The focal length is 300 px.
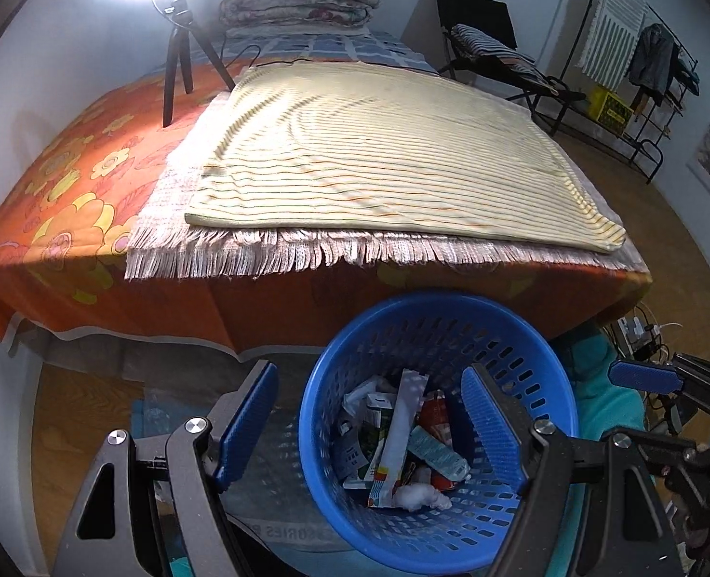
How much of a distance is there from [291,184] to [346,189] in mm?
49

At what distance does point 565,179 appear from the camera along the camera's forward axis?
1.139 ft

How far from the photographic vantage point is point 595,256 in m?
0.274

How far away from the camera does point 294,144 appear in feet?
0.902

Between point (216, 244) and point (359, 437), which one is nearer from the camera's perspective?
point (216, 244)

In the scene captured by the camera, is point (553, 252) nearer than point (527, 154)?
Yes

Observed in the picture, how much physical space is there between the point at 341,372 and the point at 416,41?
2.039m

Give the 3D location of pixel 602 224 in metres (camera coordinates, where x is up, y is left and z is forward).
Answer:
(0.088, -0.335, 0.293)

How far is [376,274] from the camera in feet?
0.745

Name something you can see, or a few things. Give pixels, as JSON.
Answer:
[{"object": "bed", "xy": [101, 283]}]

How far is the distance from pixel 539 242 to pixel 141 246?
0.365 metres

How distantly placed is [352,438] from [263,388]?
0.311 m

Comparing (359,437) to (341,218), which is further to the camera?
(359,437)

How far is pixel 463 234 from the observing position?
240 millimetres

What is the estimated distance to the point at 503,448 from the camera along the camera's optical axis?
0.070 meters

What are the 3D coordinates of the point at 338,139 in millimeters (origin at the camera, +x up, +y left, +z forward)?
(163, 19, 297)

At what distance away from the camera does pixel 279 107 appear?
33.0 centimetres

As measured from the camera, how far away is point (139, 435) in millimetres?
349
